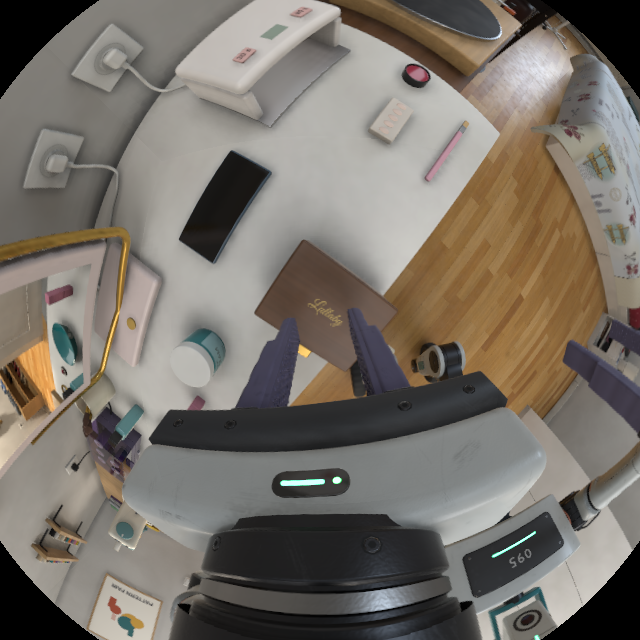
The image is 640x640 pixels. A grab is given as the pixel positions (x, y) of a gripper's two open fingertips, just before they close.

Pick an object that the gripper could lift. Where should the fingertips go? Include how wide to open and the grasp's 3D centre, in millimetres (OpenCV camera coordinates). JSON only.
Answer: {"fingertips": [[372, 110], [407, 133]], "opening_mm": 57, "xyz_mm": [93, -263, 222]}

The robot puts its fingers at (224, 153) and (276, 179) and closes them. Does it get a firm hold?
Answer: No

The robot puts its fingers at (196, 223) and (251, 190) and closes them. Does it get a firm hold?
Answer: No

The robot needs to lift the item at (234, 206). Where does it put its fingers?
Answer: [[199, 192], [248, 222]]

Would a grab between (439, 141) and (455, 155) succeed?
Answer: Yes

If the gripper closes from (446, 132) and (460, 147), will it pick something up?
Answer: Yes

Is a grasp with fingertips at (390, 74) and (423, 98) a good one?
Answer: No

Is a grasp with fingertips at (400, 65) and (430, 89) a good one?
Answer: Yes

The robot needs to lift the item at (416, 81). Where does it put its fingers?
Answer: [[396, 67], [433, 88]]

